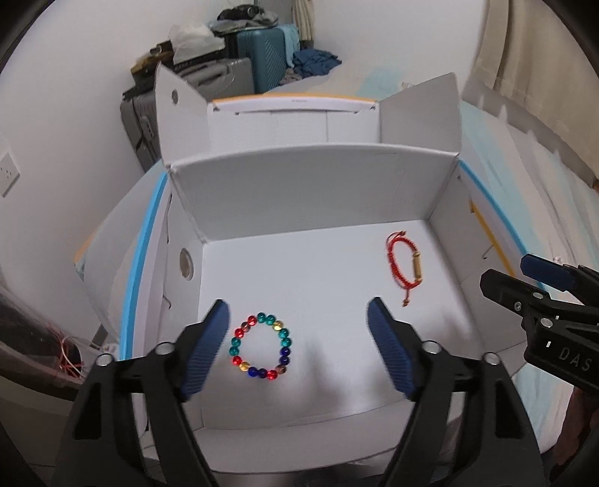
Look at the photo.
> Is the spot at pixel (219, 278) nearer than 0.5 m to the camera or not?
Yes.
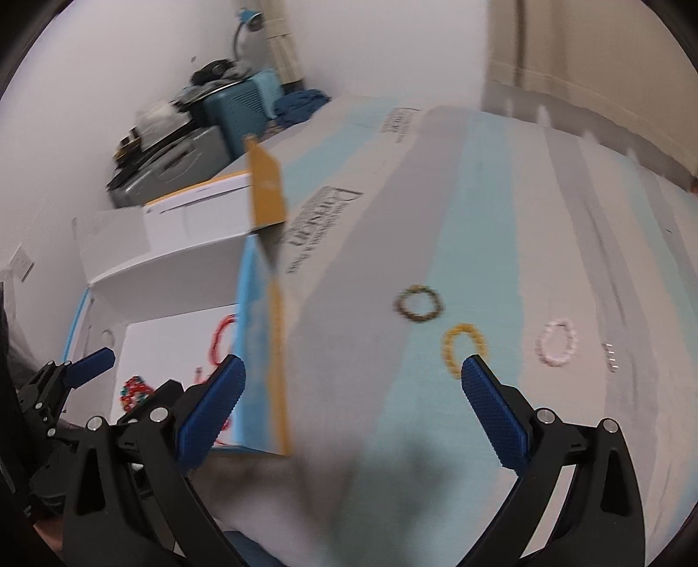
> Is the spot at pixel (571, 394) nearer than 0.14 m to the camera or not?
No.
